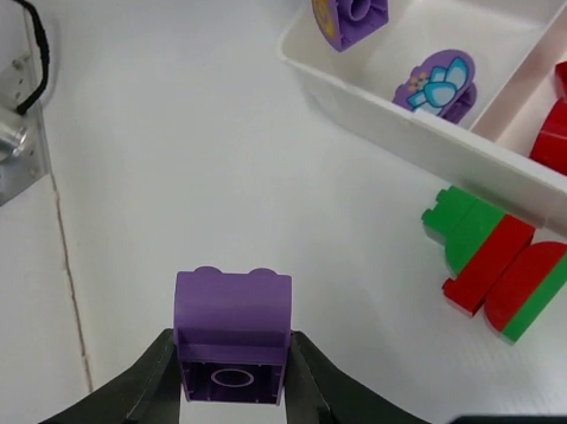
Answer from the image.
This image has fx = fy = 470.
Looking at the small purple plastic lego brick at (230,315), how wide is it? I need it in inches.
about 1.2 in
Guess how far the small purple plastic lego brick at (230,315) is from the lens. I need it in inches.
about 5.0 in
